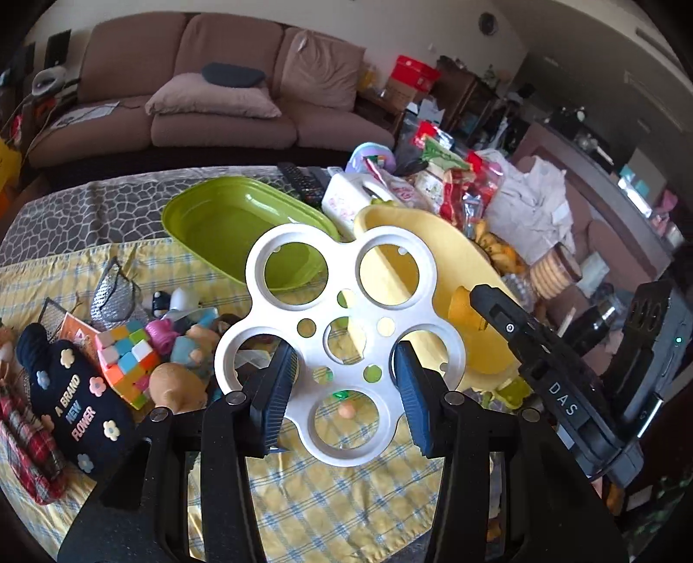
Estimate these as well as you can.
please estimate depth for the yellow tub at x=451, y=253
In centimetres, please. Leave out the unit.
40.3

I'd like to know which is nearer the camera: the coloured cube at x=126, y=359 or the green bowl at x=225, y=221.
coloured cube

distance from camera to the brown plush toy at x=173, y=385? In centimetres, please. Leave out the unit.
16.8

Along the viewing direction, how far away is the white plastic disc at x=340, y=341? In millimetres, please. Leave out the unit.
359

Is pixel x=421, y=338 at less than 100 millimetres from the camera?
no

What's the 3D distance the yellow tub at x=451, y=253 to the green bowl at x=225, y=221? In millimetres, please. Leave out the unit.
388

